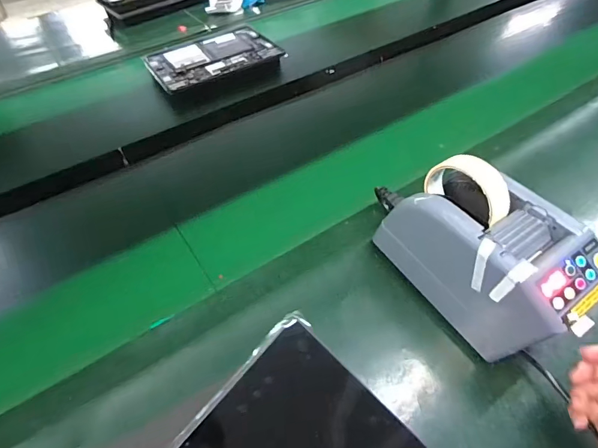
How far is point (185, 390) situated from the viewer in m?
0.396

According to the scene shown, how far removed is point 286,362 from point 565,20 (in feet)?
3.890

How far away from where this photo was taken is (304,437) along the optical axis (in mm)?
311

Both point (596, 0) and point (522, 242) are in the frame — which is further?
point (596, 0)

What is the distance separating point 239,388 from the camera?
1.026 feet

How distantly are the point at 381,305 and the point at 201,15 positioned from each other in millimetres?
867

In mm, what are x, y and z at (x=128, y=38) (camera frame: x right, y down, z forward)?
(-427, -465, 958)

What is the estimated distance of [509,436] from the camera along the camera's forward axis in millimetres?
391

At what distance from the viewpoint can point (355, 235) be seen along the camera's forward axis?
20.98 inches

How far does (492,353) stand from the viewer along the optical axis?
1.346ft

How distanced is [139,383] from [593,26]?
1228 millimetres

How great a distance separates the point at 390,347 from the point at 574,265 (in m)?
0.203

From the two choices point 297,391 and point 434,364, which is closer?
point 297,391

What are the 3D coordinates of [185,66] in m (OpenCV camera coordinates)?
(-0.228, -0.316, 0.771)

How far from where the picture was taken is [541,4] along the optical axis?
3.489ft

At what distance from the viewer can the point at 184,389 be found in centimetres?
39.7

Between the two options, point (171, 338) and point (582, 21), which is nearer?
point (171, 338)

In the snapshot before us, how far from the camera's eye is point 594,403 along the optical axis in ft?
1.192

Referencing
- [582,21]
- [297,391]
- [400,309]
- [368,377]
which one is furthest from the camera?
[582,21]

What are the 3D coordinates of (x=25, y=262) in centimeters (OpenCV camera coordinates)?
(-46.2, 6.5, 64.7)

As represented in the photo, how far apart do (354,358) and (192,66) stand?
640 millimetres

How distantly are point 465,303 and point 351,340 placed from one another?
5.22 inches

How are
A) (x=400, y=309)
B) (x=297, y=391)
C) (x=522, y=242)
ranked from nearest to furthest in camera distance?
(x=297, y=391)
(x=522, y=242)
(x=400, y=309)
